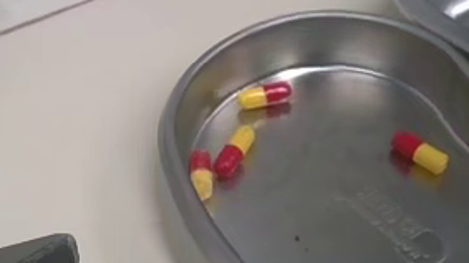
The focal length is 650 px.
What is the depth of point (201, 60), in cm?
22.8
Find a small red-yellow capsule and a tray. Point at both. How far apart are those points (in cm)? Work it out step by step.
Small red-yellow capsule: at (257, 96), depth ≈ 24.0 cm
Tray: at (330, 232), depth ≈ 20.3 cm
Difference in the image plane ≈ 5.3 cm
Depth difference = 24.0 - 20.3 = 3.7 cm
Distance = √(difference in the image plane² + depth difference²) = √(5.3² + 3.7²) = 6.5 cm
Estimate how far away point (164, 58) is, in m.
0.263
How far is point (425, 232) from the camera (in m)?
0.201
